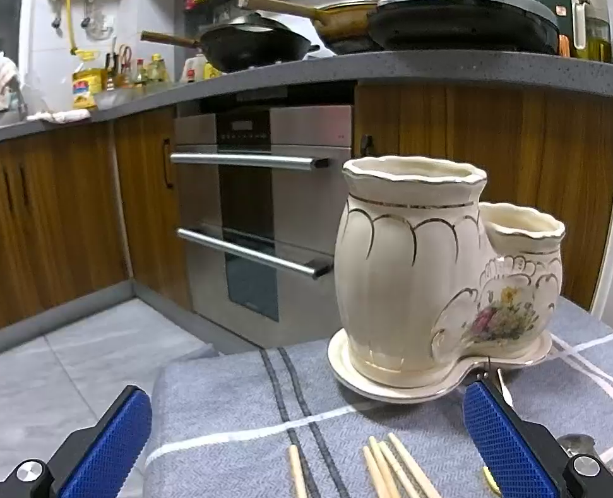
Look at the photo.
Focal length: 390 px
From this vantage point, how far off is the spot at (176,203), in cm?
108.9 cm, roughly.
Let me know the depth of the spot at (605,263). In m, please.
Close to 0.345 m.
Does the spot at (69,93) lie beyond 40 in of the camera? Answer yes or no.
Yes.
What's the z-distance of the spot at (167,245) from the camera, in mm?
Roughly 1193 mm.
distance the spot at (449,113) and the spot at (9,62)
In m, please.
Around 1.693 m.
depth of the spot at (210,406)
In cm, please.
Estimated at 24.0 cm.
